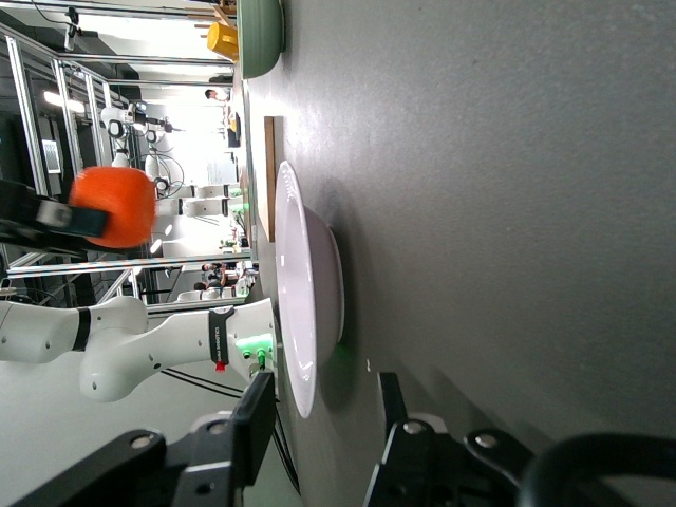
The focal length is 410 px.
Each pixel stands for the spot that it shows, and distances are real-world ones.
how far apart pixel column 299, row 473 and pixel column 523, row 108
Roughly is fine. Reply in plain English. The vector from pixel column 299, row 473 to pixel column 523, row 108 has a length of 732 millimetres.
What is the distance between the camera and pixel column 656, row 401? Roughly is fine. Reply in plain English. The camera sees pixel column 656, row 401 at a depth of 84 millimetres.
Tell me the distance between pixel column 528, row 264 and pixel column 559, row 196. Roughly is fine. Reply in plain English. Measured point to point, pixel column 528, row 264 and pixel column 559, row 196 are 22 millimetres apart.
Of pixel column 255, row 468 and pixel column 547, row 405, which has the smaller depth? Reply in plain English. Of pixel column 255, row 468 and pixel column 547, row 405, the lower depth value goes to pixel column 547, row 405.
